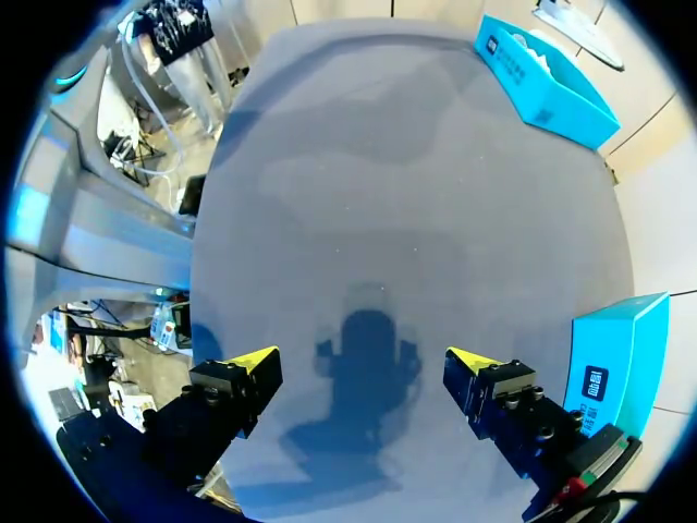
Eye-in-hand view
1. is the dark table near (382, 186) behind point (346, 401) depth-wise
Yes or no?
yes
2. From the camera, how far is point (535, 174)? (Unit: millimeters)
Close to 307 millimeters.
3. How far is point (173, 221) from me, looking through this camera? (Unit: millimeters)
533 millimeters from the camera.
4. Next, the distance between point (346, 401) and the dark table near (382, 186). (Unit: millimeters)
My estimate is 300 millimeters.
